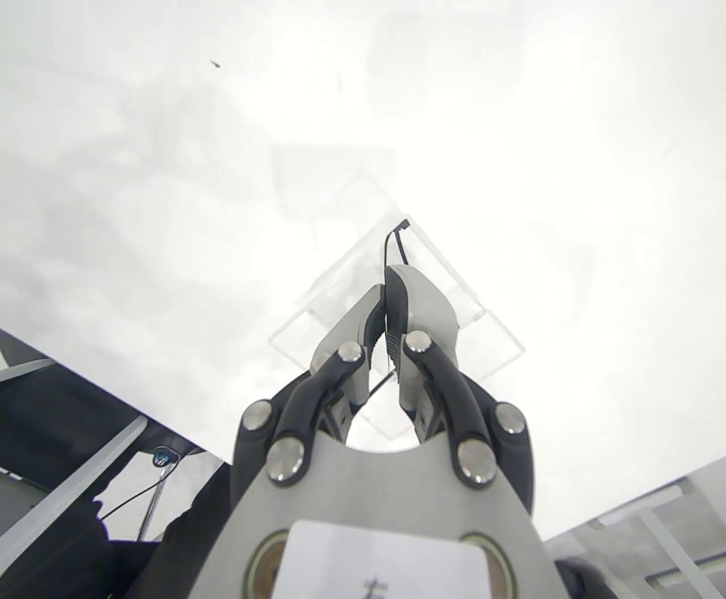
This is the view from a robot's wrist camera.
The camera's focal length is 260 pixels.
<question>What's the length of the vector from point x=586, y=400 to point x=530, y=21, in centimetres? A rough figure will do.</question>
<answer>Somewhere around 24 centimetres.</answer>
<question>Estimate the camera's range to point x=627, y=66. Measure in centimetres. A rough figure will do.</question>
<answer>12 centimetres, roughly.</answer>
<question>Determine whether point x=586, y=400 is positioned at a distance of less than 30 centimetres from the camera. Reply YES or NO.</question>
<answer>YES.</answer>
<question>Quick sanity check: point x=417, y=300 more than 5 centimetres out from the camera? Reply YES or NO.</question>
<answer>YES.</answer>
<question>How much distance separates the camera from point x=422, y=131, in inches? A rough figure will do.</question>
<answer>Maybe 5 inches.</answer>
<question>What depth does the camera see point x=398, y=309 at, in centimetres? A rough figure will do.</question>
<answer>Depth: 11 centimetres.</answer>
